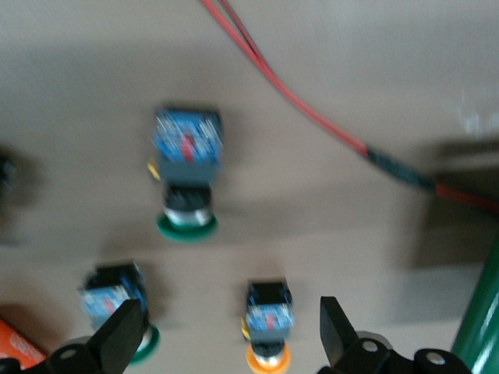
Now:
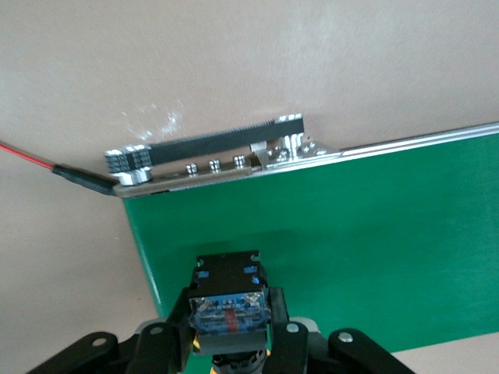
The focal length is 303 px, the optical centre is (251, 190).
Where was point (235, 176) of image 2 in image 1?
out of view
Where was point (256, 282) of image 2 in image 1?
moved
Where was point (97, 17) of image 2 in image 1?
out of view
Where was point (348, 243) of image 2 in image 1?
out of view
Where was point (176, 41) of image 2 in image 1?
out of view
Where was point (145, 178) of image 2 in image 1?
out of view
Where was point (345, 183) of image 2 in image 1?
out of view
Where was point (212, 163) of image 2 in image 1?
out of view
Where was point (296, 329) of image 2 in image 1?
on the gripper
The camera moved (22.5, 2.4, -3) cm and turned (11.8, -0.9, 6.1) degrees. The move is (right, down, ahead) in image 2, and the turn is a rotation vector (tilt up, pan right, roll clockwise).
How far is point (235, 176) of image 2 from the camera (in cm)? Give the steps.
Same point in image 1: out of view, so can't triangulate
Estimated depth: about 17.6 cm
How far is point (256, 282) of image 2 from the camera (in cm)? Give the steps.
Same point in image 1: it moved, so can't triangulate
Estimated depth: about 13.7 cm
